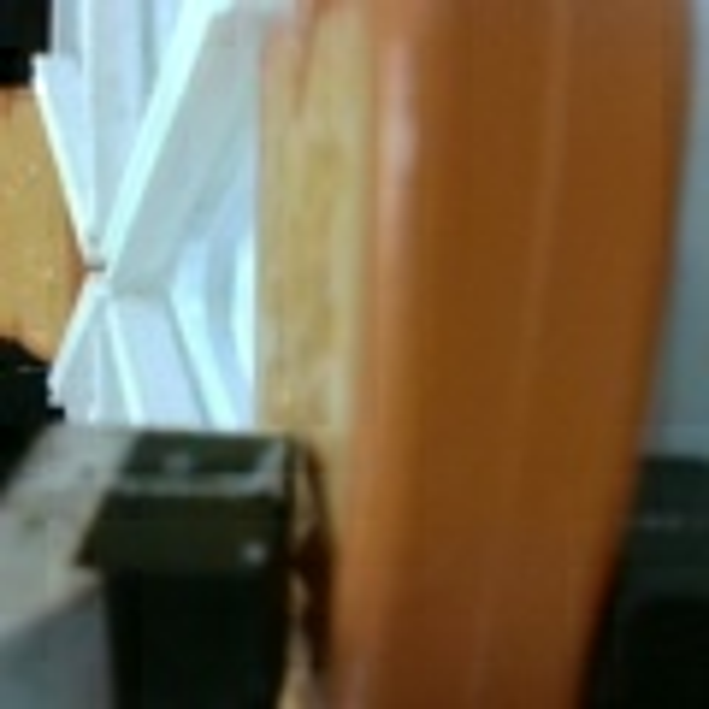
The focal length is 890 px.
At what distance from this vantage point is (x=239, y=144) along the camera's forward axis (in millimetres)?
129

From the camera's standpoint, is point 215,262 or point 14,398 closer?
point 215,262

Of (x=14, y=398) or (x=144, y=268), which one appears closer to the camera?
(x=144, y=268)

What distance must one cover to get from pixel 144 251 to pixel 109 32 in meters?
0.043

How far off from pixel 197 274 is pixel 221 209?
0.020m

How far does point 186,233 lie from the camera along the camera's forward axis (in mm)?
155

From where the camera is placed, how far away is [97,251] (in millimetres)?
184

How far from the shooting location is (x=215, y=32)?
0.346ft

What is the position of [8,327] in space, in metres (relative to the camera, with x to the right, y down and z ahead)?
(-0.122, -0.018, 0.296)

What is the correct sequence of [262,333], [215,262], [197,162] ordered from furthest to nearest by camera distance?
[215,262] > [197,162] > [262,333]

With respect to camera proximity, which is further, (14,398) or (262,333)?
(14,398)

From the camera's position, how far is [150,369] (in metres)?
0.158

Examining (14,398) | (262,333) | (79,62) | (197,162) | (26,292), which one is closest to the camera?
(262,333)

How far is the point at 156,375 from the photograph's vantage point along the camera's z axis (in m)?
0.157

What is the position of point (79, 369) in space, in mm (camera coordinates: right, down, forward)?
(-77, -3, 228)

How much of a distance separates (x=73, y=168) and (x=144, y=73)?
1.47 inches

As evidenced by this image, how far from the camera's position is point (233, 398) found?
154mm

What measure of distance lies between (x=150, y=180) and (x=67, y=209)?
127 mm

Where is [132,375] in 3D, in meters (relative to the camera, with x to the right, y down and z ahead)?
(-0.044, -0.001, 0.157)

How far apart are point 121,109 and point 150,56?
1.1cm

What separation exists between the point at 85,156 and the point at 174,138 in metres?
0.084

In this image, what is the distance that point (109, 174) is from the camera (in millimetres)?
172

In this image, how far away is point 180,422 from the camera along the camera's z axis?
0.151 m
